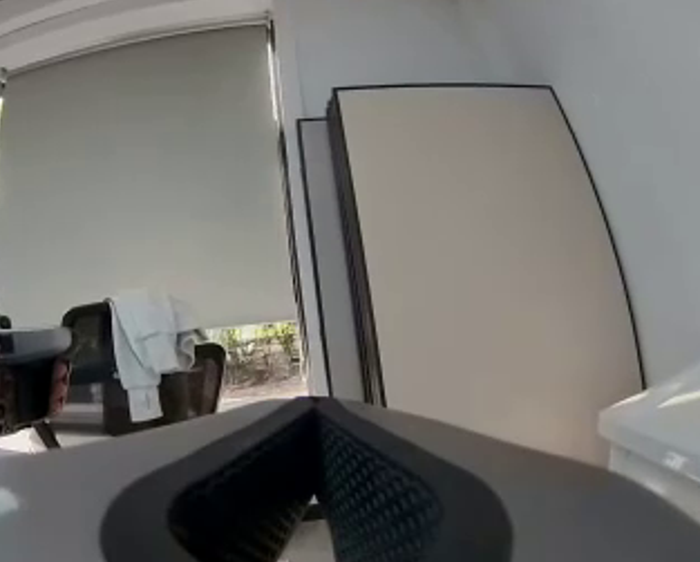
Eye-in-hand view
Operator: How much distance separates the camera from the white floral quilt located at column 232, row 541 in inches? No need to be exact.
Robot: not found
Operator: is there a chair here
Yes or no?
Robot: yes
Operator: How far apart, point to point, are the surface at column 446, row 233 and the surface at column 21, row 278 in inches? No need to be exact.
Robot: approximately 82 inches
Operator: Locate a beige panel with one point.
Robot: column 477, row 260
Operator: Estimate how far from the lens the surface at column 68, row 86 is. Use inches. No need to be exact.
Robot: approximately 53 inches
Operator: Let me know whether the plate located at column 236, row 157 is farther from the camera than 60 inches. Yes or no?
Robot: no plate in view
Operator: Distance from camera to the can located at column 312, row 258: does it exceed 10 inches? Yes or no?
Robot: no can in view
